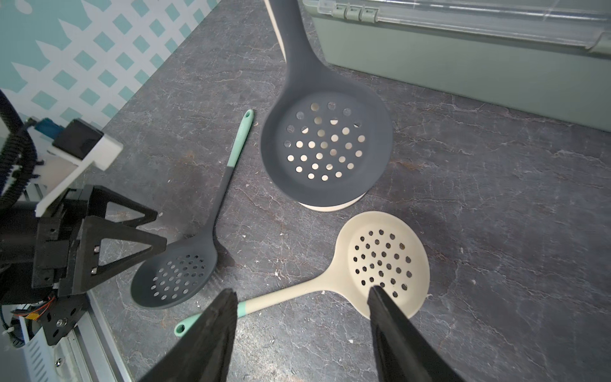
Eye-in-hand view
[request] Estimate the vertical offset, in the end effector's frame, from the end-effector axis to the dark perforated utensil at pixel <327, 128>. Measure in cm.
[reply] 4.7 centimetres up
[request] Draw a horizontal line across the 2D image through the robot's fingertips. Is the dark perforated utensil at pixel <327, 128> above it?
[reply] yes
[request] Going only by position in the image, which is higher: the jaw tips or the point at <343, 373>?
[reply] the jaw tips
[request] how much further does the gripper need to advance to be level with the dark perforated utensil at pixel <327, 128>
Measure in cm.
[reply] 12.1 centimetres
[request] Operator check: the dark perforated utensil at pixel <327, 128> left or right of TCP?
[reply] right
